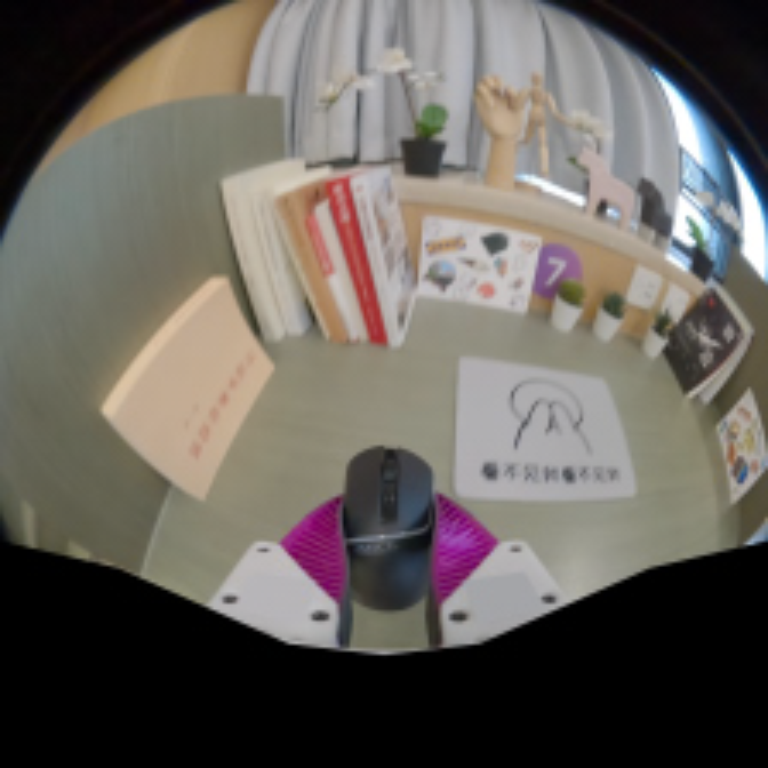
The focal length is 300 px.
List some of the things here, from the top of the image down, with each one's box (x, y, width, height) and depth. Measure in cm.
- red and white book: [350, 165, 68, 181], 30.9 cm
- red and white book: [326, 168, 61, 178], 28.8 cm
- beige book: [274, 168, 76, 175], 28.7 cm
- red and white book: [315, 199, 52, 144], 31.0 cm
- red and white book: [305, 213, 55, 130], 33.5 cm
- sticker sheet: [418, 216, 124, 96], 46.7 cm
- beige book: [103, 278, 171, 223], 26.0 cm
- small potted plant: [552, 281, 34, 52], 44.6 cm
- small potted plant: [593, 291, 34, 52], 42.5 cm
- white mouse pad: [453, 357, 185, 144], 32.7 cm

